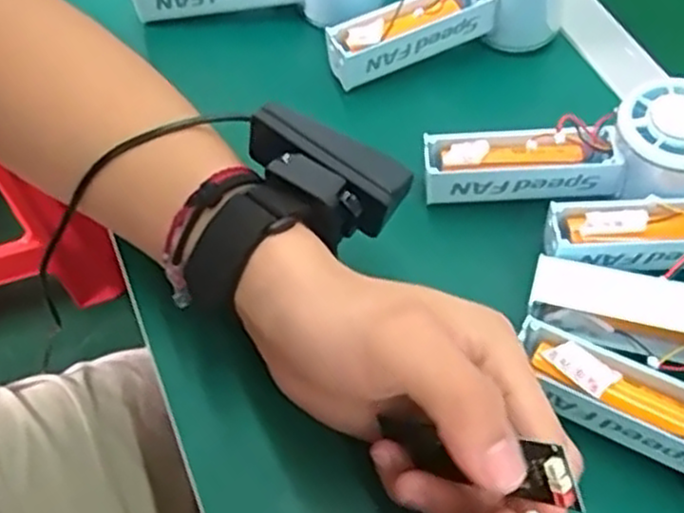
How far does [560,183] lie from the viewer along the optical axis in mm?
374

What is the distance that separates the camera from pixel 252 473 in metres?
0.317

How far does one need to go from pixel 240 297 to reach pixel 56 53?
160mm

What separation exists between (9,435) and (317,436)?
0.889 feet

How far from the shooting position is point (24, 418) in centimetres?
51.2

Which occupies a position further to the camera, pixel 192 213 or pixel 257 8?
pixel 257 8

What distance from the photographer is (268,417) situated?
12.97 inches

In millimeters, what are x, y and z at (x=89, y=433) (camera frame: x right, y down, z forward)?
(-165, 116, 510)

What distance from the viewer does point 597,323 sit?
1.087ft

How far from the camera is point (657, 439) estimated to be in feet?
0.959

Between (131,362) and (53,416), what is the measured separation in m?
0.071

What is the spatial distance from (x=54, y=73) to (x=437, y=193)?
0.191 m

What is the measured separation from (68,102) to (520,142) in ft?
0.708

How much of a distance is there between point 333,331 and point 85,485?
12.36 inches

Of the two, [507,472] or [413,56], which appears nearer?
[507,472]

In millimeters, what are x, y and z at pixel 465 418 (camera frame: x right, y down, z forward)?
(37, 49, 228)

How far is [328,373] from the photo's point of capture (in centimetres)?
25.6

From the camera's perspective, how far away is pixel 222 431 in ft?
1.070

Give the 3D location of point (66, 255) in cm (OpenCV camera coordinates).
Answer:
(-40.3, -0.3, 113.7)

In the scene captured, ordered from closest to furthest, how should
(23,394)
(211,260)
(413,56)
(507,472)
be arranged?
(507,472)
(211,260)
(413,56)
(23,394)

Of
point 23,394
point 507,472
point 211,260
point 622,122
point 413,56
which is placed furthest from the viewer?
point 23,394

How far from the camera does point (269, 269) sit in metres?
0.283

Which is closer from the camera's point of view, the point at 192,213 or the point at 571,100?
the point at 192,213
